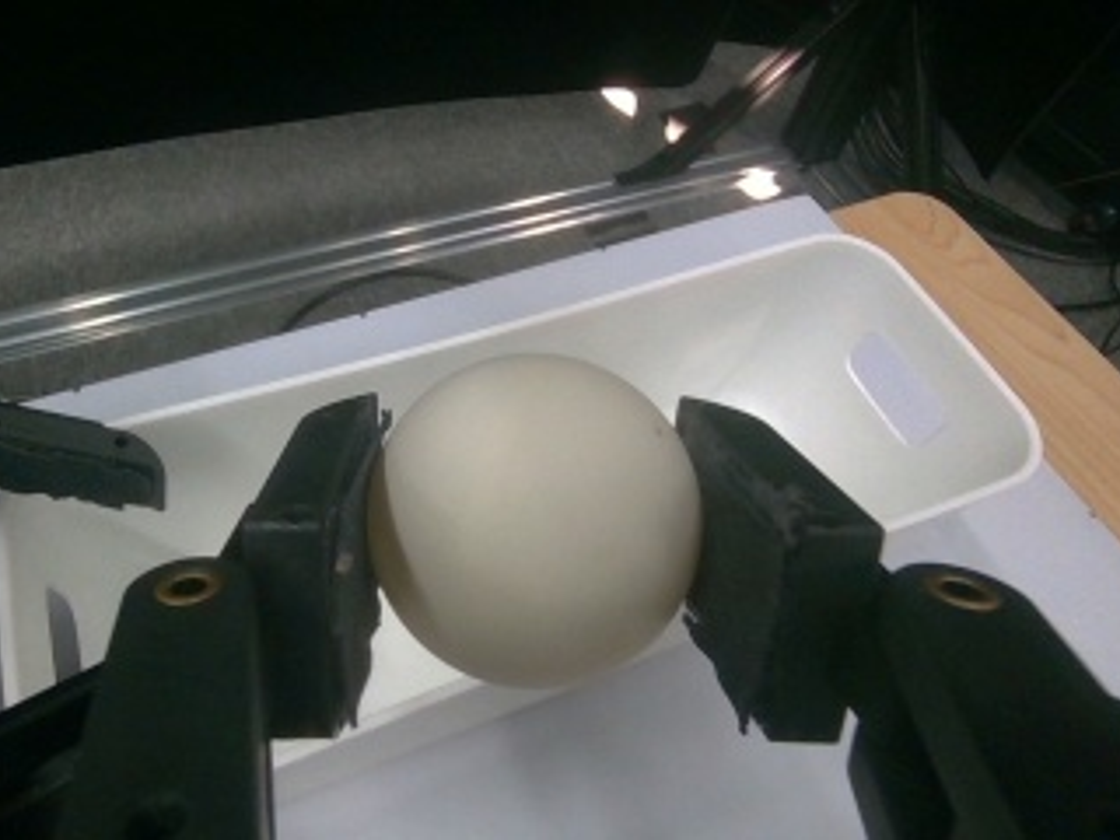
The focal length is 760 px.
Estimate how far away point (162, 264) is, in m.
1.24
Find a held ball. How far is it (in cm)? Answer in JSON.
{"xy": [526, 512], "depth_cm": 8.3}
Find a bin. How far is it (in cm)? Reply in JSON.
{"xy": [831, 299], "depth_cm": 27.0}
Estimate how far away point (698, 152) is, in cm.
132.5
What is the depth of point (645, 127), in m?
1.46
